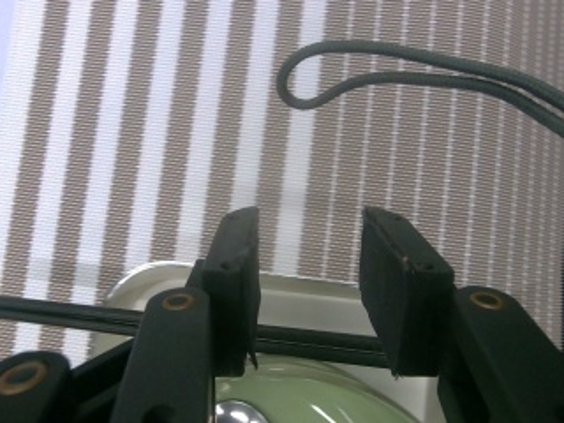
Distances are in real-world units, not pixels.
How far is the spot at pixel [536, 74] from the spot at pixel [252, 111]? 14.6 centimetres
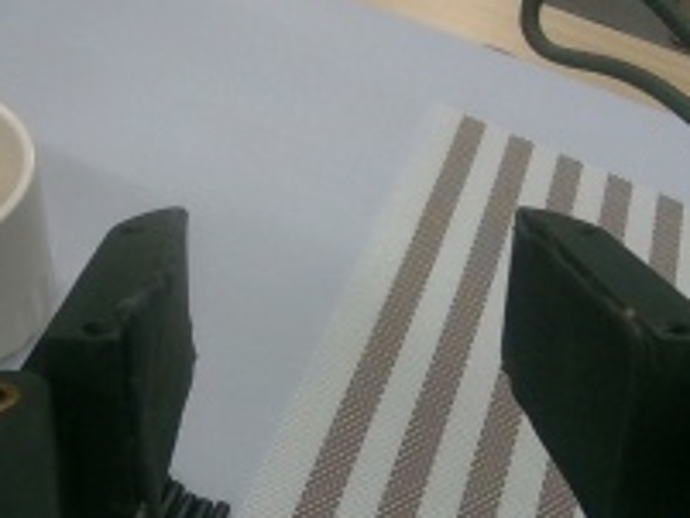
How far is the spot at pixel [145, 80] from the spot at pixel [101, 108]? 2.6 centimetres
